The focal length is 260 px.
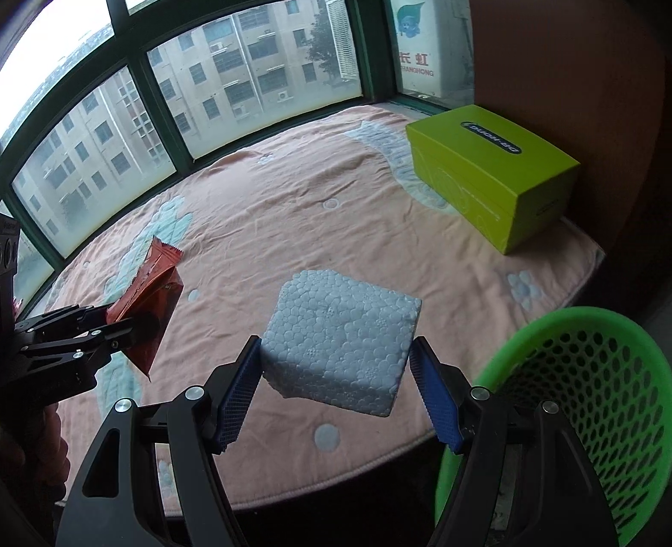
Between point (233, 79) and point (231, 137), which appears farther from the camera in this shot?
point (231, 137)

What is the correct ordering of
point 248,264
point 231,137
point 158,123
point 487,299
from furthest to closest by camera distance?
point 231,137
point 158,123
point 248,264
point 487,299

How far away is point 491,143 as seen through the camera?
0.24 meters

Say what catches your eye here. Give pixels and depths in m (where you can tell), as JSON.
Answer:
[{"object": "white foam block", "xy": [342, 343], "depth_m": 0.103}, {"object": "green mesh basket", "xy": [592, 407]}]

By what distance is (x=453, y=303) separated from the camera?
23.6cm

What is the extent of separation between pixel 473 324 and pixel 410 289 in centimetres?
7.3

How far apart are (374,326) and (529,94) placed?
1.245 ft

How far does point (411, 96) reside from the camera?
0.64 m

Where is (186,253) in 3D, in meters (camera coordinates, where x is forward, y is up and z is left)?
(0.376, 0.031, 0.240)

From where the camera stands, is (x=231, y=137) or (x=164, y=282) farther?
(x=231, y=137)

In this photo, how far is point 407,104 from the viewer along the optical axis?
0.63m

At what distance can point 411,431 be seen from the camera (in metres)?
0.17

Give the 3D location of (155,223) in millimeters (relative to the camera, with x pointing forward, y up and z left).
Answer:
(488, 111, 407)

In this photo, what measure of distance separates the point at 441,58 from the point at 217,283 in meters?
0.93

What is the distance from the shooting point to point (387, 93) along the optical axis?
2.224 feet

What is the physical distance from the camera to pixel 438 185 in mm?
333

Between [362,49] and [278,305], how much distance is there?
817mm

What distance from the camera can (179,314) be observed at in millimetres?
304
